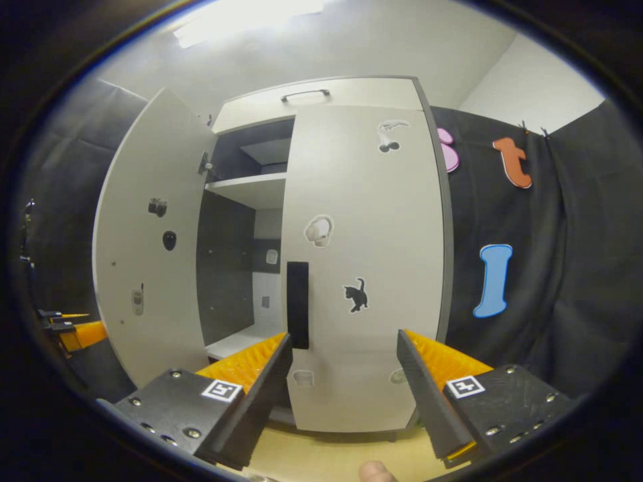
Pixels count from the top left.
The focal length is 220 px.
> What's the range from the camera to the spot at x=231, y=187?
471 millimetres.
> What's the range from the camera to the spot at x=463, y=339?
608 millimetres.
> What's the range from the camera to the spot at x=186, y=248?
392 millimetres.
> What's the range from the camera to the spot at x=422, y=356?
100 millimetres.
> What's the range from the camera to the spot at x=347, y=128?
332 millimetres.
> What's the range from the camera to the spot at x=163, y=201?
324 millimetres.
